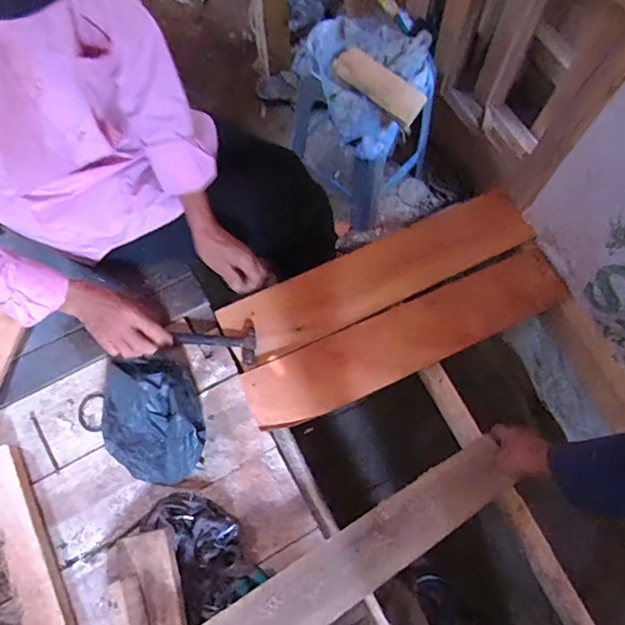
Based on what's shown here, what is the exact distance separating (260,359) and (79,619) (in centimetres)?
46.8

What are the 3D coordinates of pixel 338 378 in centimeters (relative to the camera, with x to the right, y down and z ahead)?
(4.5, 11.5, 86.6)

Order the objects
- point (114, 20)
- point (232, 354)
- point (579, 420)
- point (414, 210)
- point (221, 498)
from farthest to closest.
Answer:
1. point (414, 210)
2. point (579, 420)
3. point (232, 354)
4. point (221, 498)
5. point (114, 20)

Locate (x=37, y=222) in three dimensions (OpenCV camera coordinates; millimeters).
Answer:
(-427, -139, 777)

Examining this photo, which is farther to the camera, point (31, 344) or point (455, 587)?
point (455, 587)

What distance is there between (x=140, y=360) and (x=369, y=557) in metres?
0.47

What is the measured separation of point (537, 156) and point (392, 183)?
0.48 meters

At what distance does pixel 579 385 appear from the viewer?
3.342 ft

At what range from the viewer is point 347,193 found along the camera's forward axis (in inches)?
62.90

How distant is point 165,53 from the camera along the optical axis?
72.3 centimetres

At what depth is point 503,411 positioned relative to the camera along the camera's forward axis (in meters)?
1.18

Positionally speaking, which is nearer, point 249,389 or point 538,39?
point 249,389

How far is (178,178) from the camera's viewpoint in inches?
31.66

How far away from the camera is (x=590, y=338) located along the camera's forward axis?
0.93 meters

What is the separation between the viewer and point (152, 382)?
805mm

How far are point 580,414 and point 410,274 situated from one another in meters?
0.48

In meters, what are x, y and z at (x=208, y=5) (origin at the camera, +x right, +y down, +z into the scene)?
(-0.445, -1.315, 2.144)

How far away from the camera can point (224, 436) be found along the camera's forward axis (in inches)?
32.84

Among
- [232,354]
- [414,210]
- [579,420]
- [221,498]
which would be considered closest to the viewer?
[221,498]

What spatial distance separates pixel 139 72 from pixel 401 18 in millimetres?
1253

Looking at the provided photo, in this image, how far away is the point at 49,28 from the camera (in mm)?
609

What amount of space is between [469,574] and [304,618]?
23.40 inches

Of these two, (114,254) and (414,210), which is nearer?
(114,254)
